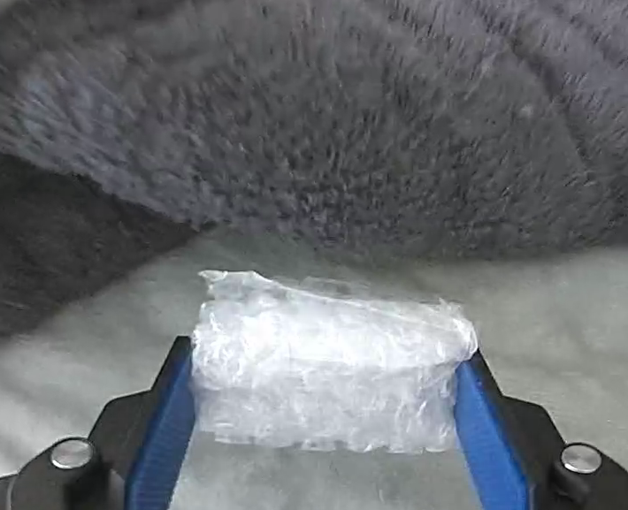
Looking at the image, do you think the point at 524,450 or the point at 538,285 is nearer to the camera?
the point at 524,450

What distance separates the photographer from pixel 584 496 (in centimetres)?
6.9

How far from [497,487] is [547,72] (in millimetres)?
153

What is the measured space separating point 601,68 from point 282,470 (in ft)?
0.594

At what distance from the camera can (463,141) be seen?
0.160m

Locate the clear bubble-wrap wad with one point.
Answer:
(329, 370)

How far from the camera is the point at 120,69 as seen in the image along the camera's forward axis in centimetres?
11.5

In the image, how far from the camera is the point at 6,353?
0.169m

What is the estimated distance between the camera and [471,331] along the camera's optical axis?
0.113 metres

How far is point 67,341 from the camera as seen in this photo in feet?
0.579

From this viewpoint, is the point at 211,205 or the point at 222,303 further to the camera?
the point at 211,205

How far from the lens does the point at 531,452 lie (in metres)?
0.079

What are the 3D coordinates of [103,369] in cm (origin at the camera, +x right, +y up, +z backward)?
(-7.0, -3.9, -17.1)

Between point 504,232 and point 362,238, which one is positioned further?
point 504,232

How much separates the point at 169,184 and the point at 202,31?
39 millimetres

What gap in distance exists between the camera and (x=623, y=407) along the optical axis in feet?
0.529

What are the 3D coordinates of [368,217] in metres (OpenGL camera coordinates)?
(0.016, 0.011, -0.159)

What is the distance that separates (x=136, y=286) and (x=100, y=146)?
8.3 cm

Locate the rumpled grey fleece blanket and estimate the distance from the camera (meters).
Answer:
(417, 52), 0.153 meters
